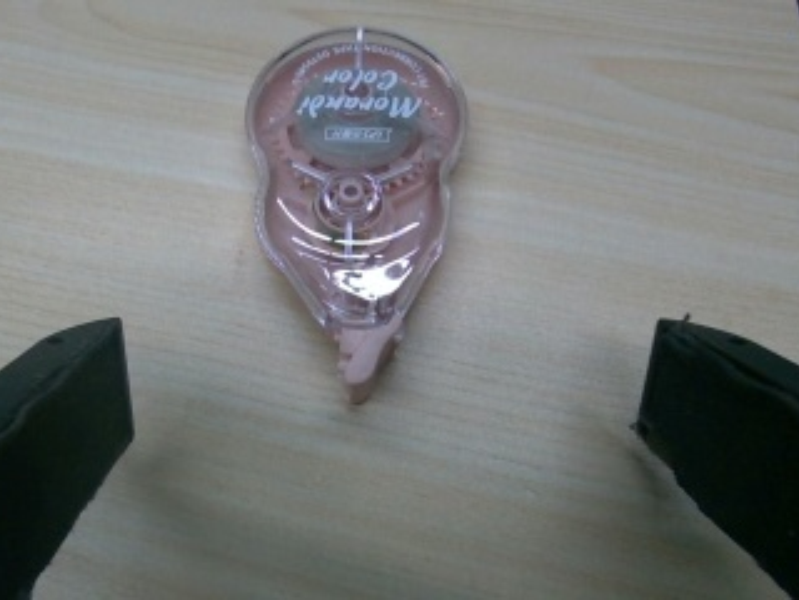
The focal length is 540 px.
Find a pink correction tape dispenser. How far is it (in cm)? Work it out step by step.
Position in the image: (358, 101)
Edge pixels: (258, 196), (443, 230)
Size in pixels = √((443 − 258)² + (230 − 196)²) = 188 px
Physical size ≈ 3.9 cm
Depth = focal length × physical size / size in pixels = 540 × 3.9 / 188 = 11.2 cm
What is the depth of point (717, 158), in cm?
13.2
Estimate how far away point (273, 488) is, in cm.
9.9
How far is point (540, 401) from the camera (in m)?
0.105
